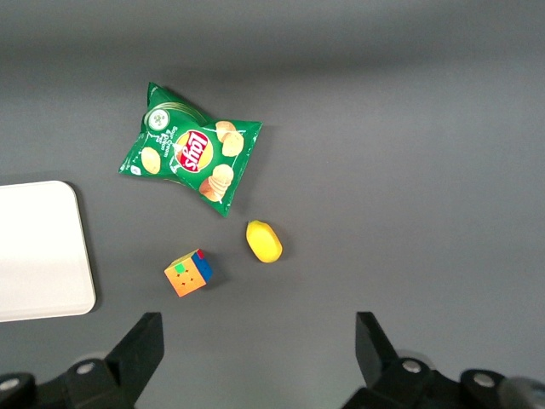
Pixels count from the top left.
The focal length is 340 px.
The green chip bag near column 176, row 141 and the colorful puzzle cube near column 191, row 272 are 8.2 inches apart.
